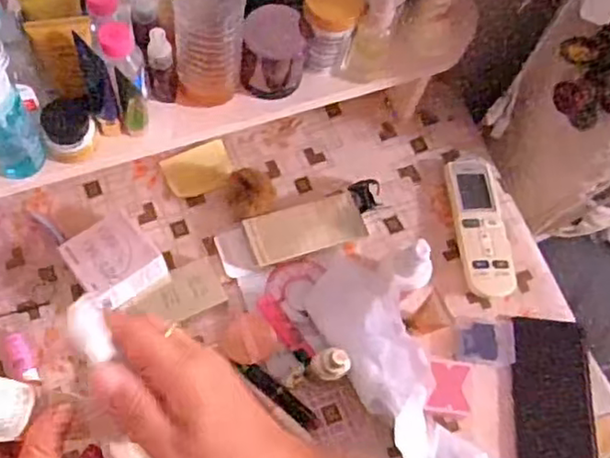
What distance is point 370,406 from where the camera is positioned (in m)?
0.627

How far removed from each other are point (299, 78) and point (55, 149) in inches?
9.67

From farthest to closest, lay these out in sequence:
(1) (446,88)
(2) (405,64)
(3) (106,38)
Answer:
(1) (446,88) → (2) (405,64) → (3) (106,38)

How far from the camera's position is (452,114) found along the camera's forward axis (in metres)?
0.800

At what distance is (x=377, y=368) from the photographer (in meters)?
0.629

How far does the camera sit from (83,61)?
21.32 inches

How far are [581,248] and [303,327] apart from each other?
55.3 centimetres

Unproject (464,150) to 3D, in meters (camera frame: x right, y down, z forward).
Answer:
(0.186, -0.094, 0.807)

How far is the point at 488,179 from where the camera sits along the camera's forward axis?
29.75 inches

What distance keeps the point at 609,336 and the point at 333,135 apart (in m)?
0.546

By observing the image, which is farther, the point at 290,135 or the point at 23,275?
the point at 290,135

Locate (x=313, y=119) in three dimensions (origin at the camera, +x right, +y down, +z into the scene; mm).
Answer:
(8, -132, 785)

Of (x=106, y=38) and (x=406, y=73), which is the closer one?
(x=106, y=38)

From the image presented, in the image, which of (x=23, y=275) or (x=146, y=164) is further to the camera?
(x=146, y=164)

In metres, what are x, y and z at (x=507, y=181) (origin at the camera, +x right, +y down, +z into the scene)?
(0.247, -0.060, 0.848)

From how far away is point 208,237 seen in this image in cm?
69.4

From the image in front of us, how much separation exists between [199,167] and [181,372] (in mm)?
449

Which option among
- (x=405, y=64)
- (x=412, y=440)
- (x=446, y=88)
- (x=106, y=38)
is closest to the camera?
(x=106, y=38)

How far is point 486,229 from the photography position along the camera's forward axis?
72.7 centimetres

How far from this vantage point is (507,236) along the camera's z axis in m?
0.731

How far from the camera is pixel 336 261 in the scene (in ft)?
2.316

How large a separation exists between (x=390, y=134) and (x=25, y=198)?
0.426m

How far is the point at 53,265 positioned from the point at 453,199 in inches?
17.32
